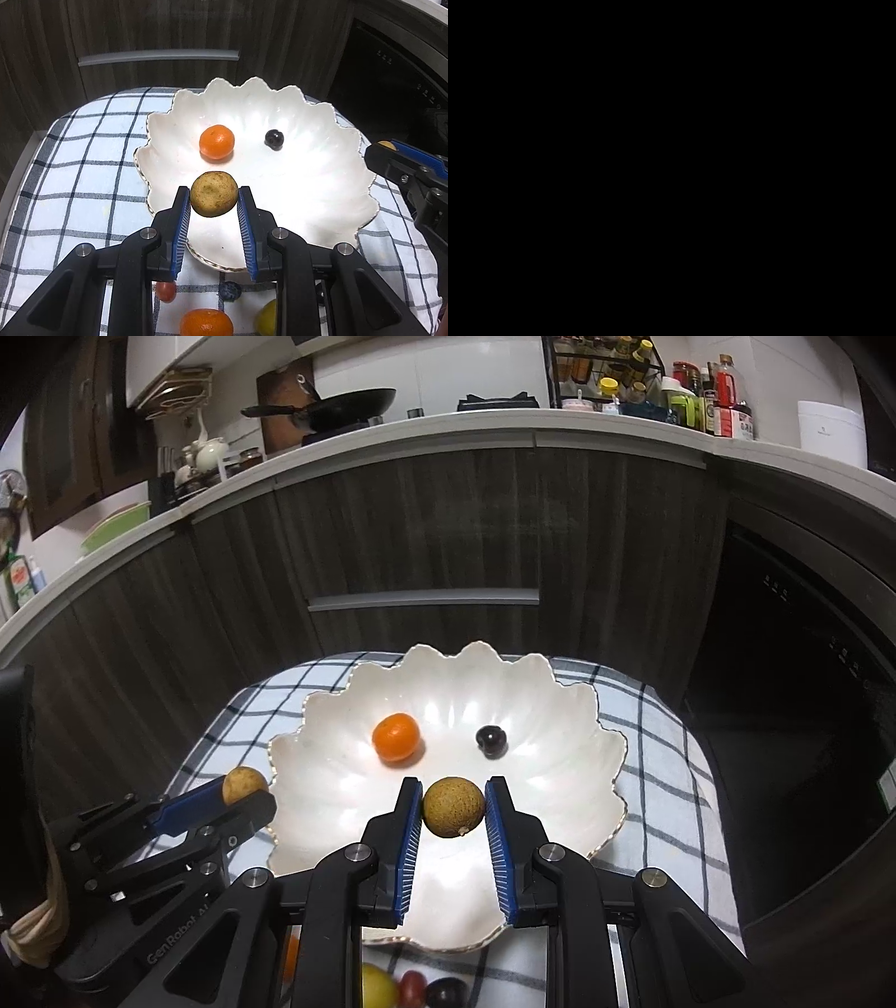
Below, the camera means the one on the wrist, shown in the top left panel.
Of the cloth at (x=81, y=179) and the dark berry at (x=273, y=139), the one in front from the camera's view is the cloth.
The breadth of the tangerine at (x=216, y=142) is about 44 mm.
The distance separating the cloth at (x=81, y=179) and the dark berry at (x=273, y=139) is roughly 269 mm.
